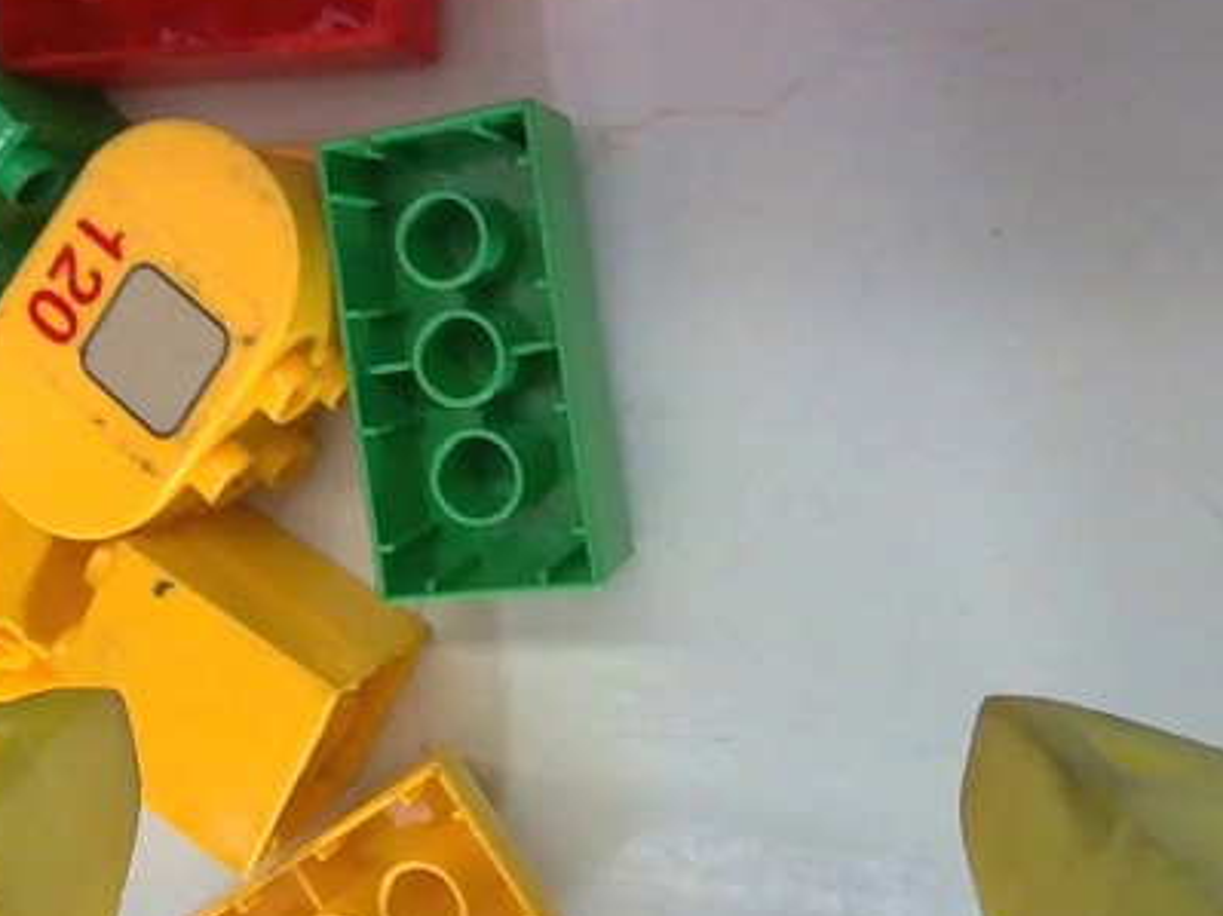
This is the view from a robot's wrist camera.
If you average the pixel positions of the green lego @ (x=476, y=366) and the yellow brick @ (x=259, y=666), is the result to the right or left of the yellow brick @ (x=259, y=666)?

right

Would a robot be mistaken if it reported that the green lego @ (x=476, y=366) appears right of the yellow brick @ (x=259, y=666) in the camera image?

no

